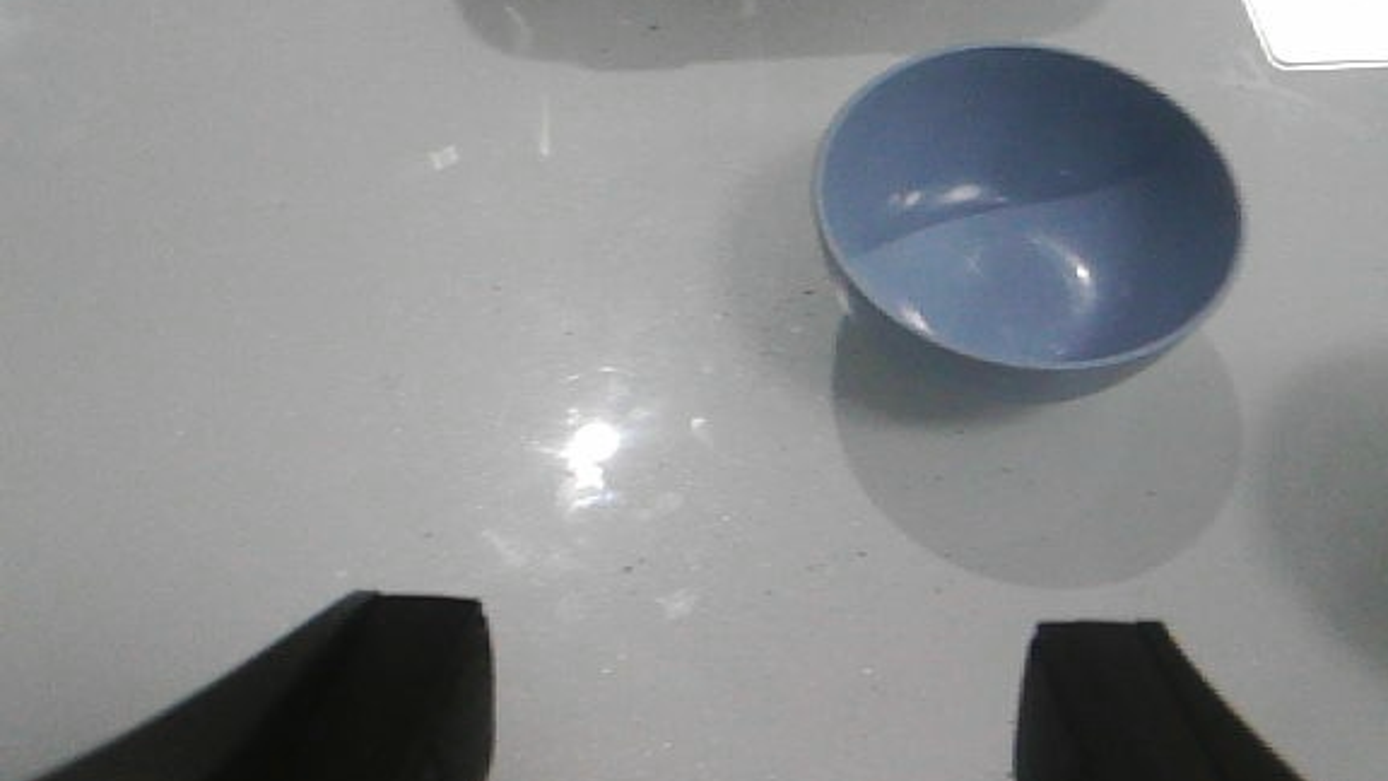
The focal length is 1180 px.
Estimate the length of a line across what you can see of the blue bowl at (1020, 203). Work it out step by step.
Real span ~ 13.1 cm
Opposite edges: (819, 153), (1232, 262)
Apparent span = sqrt((1232 - 819)**2 + (262 - 153)**2) = 427 px
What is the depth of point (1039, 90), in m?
0.411
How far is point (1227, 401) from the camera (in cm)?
39.8
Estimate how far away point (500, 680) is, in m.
0.339
